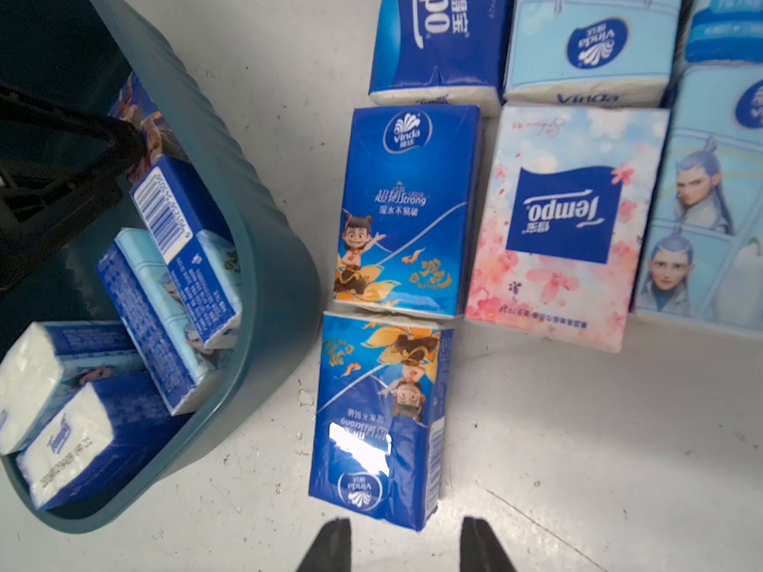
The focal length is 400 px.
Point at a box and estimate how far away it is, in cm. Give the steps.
Position in the image: (386, 357)
Opposite edges: (371, 516), (389, 317)
Apparent size = √((389 − 371)² + (516 − 317)²) = 200 px
Actual size ≈ 7.3 cm
Distance = focal length × actual size / apparent size = 400 × 7.3 / 200 = 14.6 cm
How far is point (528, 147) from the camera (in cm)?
13.7
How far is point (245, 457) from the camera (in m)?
0.214
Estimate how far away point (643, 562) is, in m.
0.149
